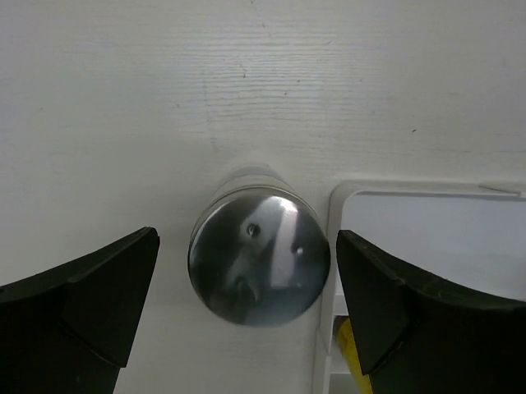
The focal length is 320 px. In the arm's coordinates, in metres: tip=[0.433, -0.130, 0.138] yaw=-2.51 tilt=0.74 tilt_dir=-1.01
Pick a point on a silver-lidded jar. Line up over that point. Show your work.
Silver-lidded jar: at (260, 258)
Spot straight below the gripper: (245, 236)
Offset right in the image ≈ 0.005 m
Offset up in the image ≈ -0.002 m
Image right, in the arm's axes = (cos(yaw), sin(yaw)) = (cos(-2.51), sin(-2.51)) = (-0.807, -0.590)
Image up, in the arm's axes = (-sin(yaw), cos(yaw)) = (0.590, -0.807)
Move = offset right × image right + offset up × image up = 0.005 × (-0.807, -0.590) + (-0.002) × (0.590, -0.807) = (-0.005, -0.001) m
Target = tip + move = (0.433, -0.130) + (-0.005, -0.001) = (0.428, -0.131) m
Distance to move = √((-0.005)² + (-0.001)²) = 0.005 m
Lined up before the move (within 0.02 m)? 0.005 < 0.02, so yes
